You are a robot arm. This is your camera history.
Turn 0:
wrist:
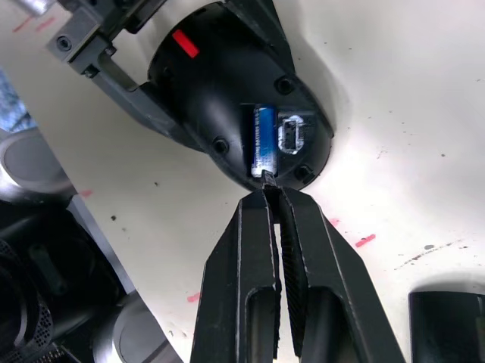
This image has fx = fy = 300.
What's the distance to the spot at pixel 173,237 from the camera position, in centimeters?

17.6

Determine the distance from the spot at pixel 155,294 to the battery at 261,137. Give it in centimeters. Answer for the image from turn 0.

11.8

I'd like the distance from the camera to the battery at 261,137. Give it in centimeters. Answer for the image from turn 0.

13.6

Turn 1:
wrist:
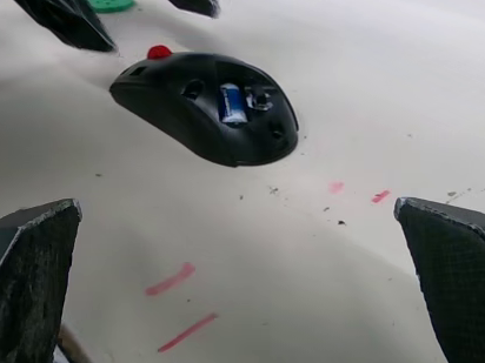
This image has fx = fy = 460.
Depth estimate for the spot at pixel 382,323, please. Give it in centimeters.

14.2

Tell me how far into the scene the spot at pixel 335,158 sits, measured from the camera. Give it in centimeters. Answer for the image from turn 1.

21.8

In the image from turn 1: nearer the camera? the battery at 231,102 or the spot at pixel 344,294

spot at pixel 344,294

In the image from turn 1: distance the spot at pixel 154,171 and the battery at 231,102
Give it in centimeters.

5.0

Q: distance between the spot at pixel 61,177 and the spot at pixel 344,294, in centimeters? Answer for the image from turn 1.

12.3

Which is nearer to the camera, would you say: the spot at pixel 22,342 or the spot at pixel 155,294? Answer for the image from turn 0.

spot at pixel 155,294

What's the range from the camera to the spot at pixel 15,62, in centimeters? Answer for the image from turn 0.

18.7

